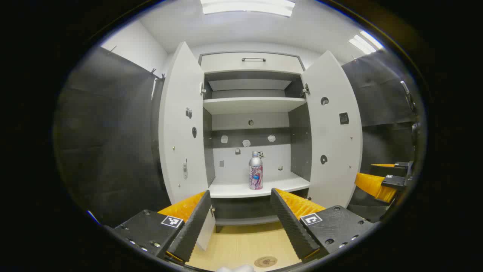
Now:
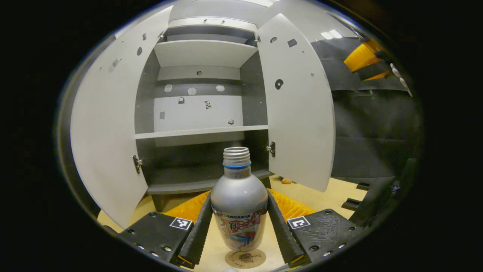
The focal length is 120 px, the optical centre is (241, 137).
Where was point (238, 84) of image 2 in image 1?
[287, 132]
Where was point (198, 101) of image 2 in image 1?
[252, 151]
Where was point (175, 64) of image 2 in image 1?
[226, 113]
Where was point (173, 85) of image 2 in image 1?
[229, 137]
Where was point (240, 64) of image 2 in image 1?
[289, 109]
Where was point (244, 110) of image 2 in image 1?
[292, 158]
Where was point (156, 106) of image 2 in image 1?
[215, 156]
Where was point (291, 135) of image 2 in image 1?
[322, 200]
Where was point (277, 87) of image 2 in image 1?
[322, 162]
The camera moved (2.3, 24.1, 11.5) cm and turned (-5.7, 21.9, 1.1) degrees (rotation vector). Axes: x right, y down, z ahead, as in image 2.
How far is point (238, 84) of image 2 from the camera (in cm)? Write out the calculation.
Same point in image 1: (287, 132)
Lens distortion: too large to triangulate
Depth by eye ≈ 64.9 cm
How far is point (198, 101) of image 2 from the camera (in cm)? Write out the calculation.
Same point in image 1: (252, 151)
Lens distortion: too large to triangulate
Depth by eye ≈ 57.2 cm
